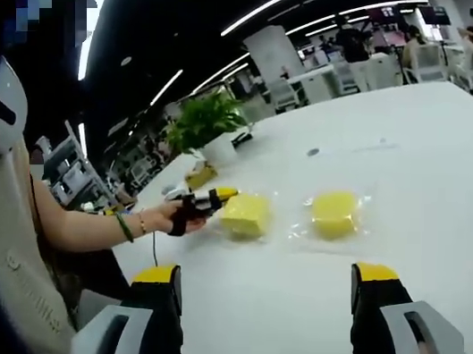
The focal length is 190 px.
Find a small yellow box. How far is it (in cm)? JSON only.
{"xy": [247, 212], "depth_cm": 37.6}
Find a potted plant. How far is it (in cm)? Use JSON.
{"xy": [208, 116], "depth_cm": 72.1}
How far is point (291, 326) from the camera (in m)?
0.200
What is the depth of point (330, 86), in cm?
278.0
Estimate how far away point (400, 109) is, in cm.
51.4
